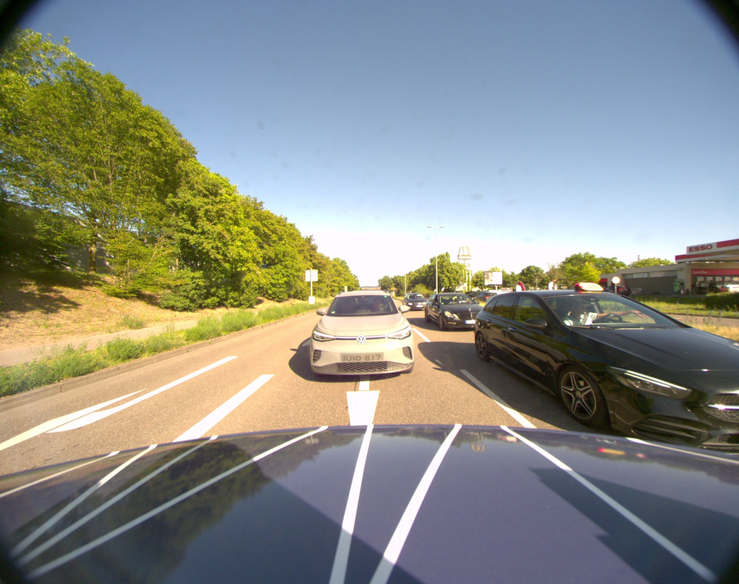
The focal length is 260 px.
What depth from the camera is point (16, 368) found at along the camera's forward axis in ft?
17.3

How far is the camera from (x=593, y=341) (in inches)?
126

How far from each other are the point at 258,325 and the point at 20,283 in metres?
9.19

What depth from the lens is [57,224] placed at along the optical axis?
1168 centimetres

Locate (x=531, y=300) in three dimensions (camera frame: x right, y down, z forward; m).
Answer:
(2.75, 0.10, 4.44)

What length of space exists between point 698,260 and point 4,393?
5901cm

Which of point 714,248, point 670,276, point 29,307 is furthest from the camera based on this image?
point 670,276

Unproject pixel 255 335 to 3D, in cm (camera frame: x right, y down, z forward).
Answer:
(-504, 176, 1135)

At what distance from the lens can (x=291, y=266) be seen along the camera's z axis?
95.9 feet

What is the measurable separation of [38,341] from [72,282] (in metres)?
7.15

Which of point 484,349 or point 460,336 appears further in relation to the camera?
point 460,336

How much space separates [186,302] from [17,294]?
18.3ft

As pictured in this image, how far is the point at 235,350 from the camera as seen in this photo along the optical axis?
8.23m

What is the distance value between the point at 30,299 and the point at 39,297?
356mm

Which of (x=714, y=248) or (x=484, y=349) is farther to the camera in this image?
(x=714, y=248)

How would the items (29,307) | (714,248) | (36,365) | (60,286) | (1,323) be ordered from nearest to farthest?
(36,365) → (1,323) → (29,307) → (60,286) → (714,248)

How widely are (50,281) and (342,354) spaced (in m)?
15.1

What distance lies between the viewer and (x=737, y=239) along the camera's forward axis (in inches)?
972

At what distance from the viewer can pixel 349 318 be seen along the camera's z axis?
5.28 meters

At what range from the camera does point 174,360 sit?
7.12 metres

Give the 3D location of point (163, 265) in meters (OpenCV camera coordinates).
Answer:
(-13.65, -1.94, 17.05)

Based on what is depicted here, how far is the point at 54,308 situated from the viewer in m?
9.92

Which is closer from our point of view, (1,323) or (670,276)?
(1,323)
